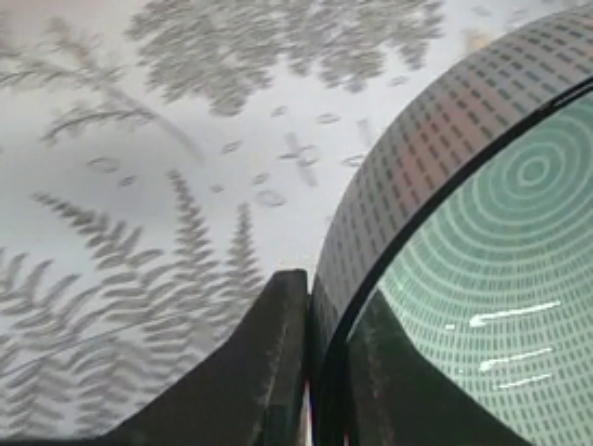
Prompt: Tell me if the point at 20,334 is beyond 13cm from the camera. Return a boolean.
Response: true

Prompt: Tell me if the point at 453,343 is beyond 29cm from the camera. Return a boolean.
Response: false

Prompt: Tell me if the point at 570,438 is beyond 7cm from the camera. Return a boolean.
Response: true

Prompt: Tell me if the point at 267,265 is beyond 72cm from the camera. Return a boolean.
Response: false

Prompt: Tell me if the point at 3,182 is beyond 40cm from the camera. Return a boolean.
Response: false

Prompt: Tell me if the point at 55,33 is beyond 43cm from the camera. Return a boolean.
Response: false

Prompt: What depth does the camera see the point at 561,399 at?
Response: 18.0cm

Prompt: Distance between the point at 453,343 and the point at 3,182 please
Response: 14.9cm

